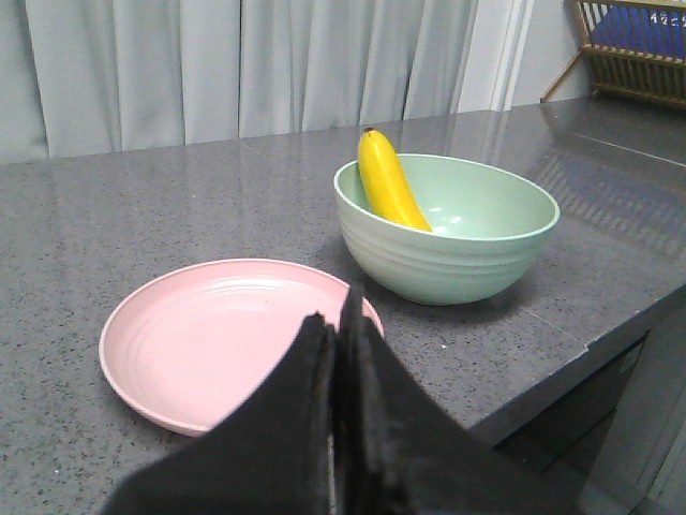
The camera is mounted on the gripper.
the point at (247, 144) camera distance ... 85.8cm
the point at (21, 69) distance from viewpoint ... 65.2cm
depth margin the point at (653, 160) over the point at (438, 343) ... 54.4cm
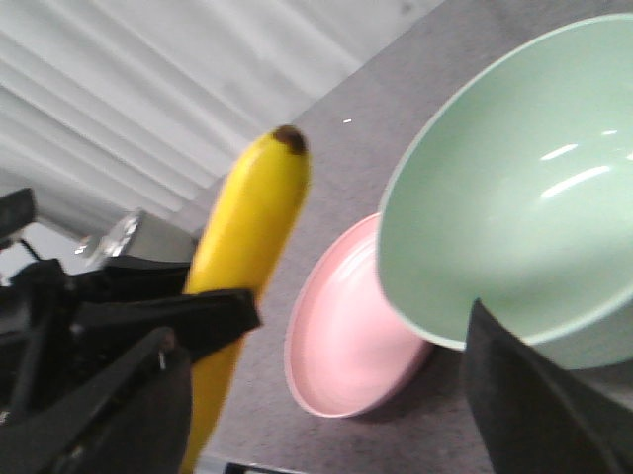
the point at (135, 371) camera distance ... 9.1cm
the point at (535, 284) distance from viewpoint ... 31.3cm
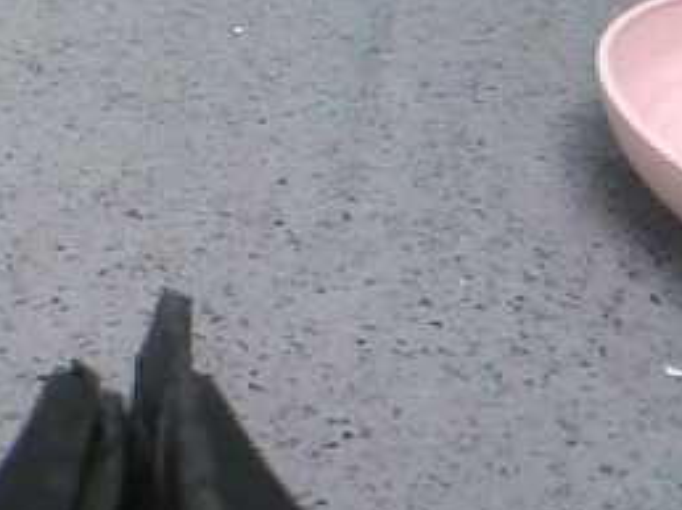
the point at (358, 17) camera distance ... 40.5cm
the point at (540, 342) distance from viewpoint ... 26.1cm
